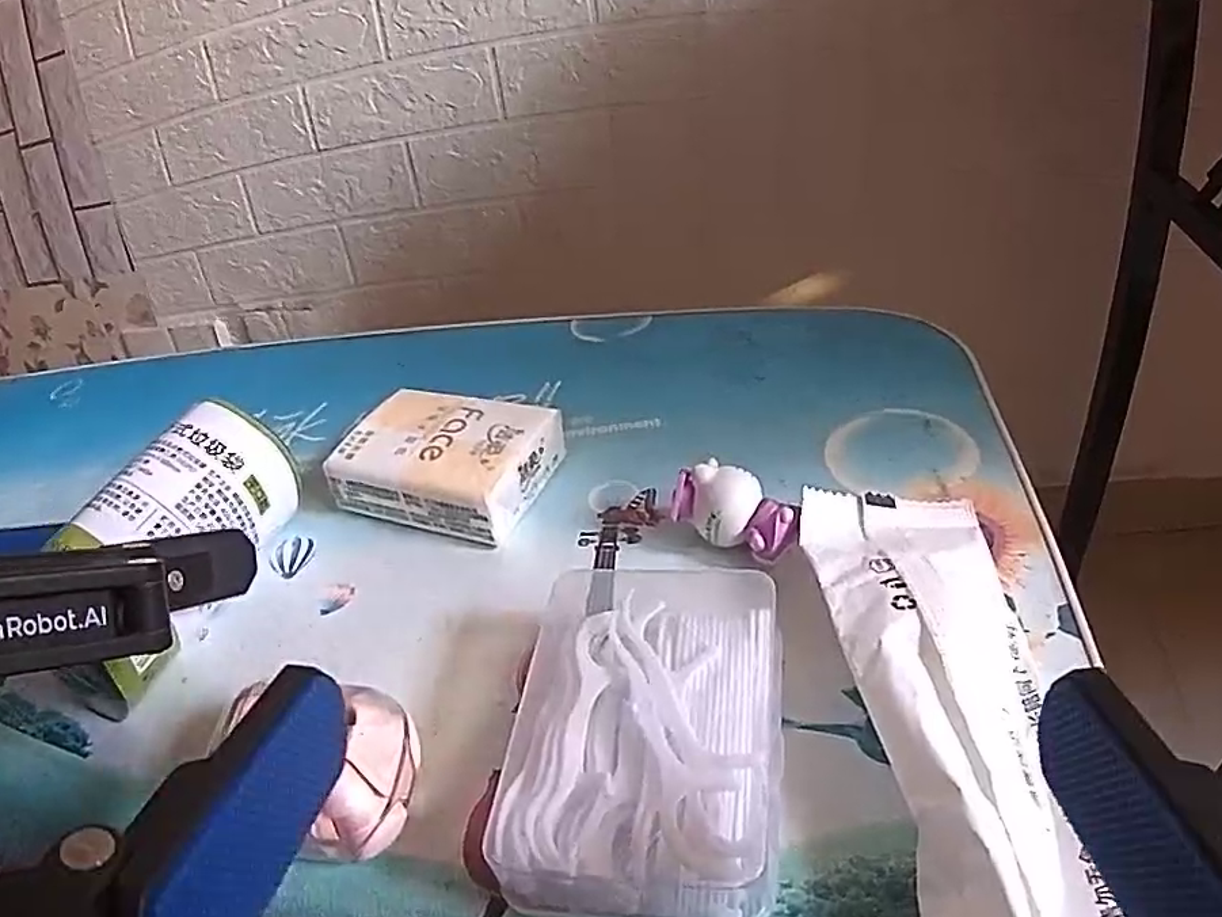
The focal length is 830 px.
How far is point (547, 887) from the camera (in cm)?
13.5
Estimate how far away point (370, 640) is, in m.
0.208
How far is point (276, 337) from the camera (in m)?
0.864
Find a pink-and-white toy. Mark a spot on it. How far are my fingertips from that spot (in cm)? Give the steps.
Where the fingertips would meet: at (698, 657), depth ≈ 12.9 cm
Pink-and-white toy: at (715, 498), depth ≈ 21.9 cm
Ahead = object depth − fingertip depth = 21.9 − 12.9 = 9.0 cm
Right of the fingertips ≈ 0.5 cm
Down from the fingertips ≈ -1.8 cm
Straight-line distance = √(ahead² + right² + down²) = √(9.0² + 0.5² + (-1.8)²) = 9.2 cm
